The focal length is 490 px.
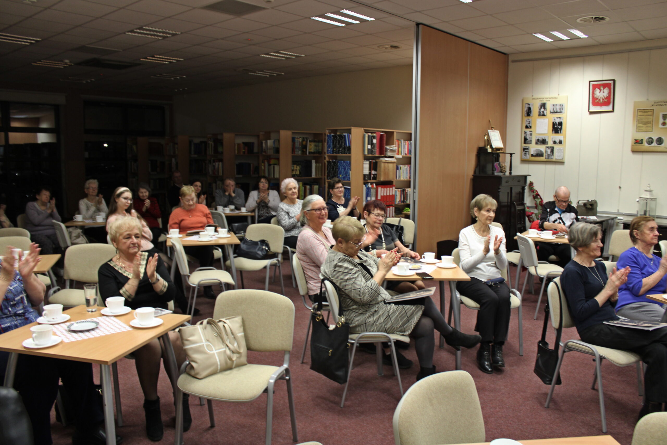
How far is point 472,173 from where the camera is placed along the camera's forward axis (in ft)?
27.5

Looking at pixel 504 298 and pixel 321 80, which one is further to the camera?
pixel 321 80

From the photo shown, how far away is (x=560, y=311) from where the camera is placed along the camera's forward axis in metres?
3.28

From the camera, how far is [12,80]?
471 inches

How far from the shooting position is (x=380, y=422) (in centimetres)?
318

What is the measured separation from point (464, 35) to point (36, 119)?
10963 mm

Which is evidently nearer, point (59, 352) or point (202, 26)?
point (59, 352)

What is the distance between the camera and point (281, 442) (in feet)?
9.62

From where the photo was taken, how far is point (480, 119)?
8406 millimetres

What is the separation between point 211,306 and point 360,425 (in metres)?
3.03

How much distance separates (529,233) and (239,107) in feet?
30.3

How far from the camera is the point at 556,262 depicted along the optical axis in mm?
6453

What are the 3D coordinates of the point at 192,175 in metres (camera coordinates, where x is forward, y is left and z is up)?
(12.60, 3.60, 1.21)

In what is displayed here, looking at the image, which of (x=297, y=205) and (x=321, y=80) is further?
(x=321, y=80)

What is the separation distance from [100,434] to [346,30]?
238 inches

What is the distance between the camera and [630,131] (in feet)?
25.6

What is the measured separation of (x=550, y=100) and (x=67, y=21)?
7599 millimetres

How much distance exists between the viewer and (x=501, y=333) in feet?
13.2

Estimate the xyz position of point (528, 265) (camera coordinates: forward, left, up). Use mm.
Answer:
(5242, -2073, -456)

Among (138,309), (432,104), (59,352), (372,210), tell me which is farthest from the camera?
(432,104)

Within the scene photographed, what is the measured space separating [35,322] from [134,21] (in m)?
5.24

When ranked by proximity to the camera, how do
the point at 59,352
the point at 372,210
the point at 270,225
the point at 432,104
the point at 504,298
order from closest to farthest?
the point at 59,352
the point at 504,298
the point at 372,210
the point at 270,225
the point at 432,104

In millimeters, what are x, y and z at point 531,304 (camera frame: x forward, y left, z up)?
(5801, -2327, -964)
